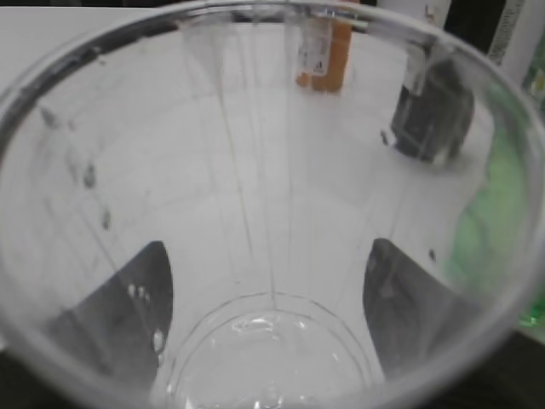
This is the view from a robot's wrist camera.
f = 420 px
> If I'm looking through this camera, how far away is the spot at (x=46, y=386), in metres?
Roughly 0.060 m from the viewpoint.
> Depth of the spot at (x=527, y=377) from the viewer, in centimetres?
About 6.0 cm from the camera.
